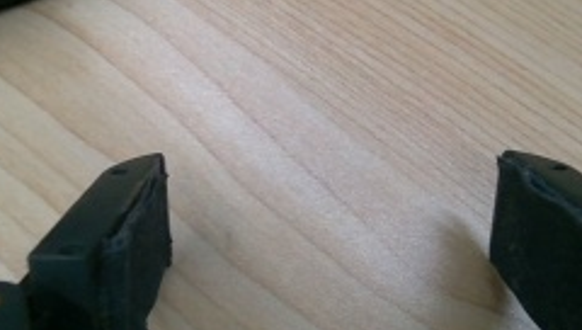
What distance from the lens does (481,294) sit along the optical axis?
10.7 cm

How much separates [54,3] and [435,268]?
0.372ft

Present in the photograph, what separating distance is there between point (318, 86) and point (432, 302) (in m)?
0.055

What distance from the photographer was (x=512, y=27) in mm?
137

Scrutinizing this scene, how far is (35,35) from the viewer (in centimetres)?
13.0

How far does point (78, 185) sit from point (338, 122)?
0.059 m

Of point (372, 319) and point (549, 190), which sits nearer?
point (549, 190)

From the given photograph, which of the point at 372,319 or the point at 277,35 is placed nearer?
the point at 372,319

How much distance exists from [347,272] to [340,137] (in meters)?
0.031

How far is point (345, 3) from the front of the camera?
0.139m

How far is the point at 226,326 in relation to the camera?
0.102m

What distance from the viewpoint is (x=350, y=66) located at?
0.130m

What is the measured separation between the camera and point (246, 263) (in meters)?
0.107

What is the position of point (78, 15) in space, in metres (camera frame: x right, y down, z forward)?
(-0.054, -0.038, 0.133)

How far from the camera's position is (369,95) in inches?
4.97

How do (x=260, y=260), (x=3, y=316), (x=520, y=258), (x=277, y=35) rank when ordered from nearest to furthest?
(x=3, y=316) → (x=520, y=258) → (x=260, y=260) → (x=277, y=35)

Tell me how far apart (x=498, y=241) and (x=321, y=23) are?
0.069 meters

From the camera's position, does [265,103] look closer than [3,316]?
No

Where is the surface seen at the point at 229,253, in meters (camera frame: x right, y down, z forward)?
(-0.013, 0.018, 0.108)

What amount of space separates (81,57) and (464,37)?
0.316 ft

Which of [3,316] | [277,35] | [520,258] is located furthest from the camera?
[277,35]

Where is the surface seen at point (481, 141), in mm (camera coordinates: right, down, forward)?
(44, -5, 122)

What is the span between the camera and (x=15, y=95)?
0.400 feet
